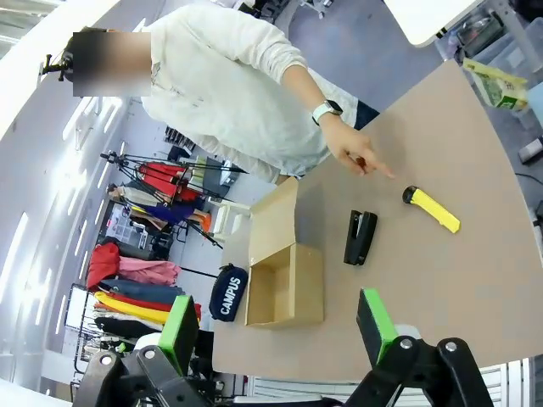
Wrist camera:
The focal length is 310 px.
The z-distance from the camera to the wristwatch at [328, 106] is 618 mm.
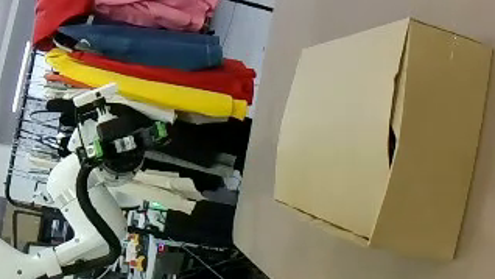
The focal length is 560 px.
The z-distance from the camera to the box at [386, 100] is 426 mm.
